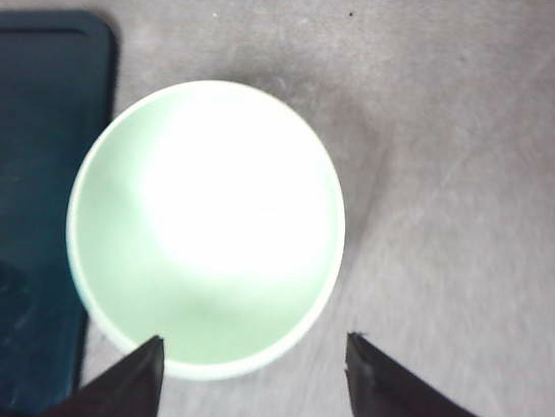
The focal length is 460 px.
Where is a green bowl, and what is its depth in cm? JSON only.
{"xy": [207, 205], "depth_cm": 27.6}
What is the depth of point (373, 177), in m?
0.25
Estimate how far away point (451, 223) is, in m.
0.24
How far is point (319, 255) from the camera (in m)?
0.22
